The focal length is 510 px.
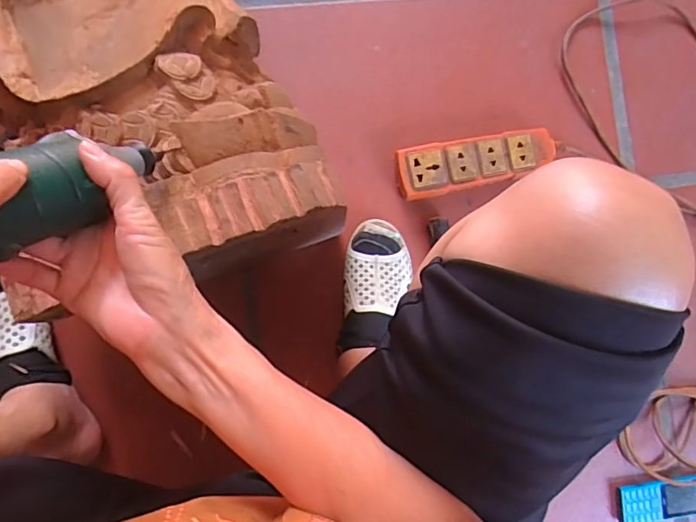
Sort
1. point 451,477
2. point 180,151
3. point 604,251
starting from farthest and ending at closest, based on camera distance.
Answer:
point 180,151
point 451,477
point 604,251

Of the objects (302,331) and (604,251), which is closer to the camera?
(604,251)

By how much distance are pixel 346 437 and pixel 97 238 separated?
0.679ft

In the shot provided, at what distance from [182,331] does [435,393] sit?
15.8 centimetres

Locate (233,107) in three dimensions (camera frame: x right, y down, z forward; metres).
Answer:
(-0.096, -0.130, 0.439)

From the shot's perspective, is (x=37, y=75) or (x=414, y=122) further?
(x=414, y=122)

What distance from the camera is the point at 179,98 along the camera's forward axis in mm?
426

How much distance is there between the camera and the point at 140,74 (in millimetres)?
434

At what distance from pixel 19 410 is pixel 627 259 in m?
0.54

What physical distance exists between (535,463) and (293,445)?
0.468ft

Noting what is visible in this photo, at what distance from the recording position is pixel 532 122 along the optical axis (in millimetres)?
654

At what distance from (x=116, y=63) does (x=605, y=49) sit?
0.61 m

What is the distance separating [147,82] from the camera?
17.30 inches

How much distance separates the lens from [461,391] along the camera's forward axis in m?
0.26

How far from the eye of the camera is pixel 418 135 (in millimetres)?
652

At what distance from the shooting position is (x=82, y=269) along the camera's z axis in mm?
342

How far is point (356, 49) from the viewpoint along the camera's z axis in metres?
0.65

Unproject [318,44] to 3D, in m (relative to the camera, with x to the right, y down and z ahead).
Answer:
(-0.037, -0.276, 0.653)

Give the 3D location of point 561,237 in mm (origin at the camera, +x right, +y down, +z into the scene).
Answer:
(97, -11, 224)

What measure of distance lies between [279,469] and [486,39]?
56.4 centimetres

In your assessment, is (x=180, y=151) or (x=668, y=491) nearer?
(x=180, y=151)

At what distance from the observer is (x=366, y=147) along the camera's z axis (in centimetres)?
65.5

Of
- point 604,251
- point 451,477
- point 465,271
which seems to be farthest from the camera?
point 451,477
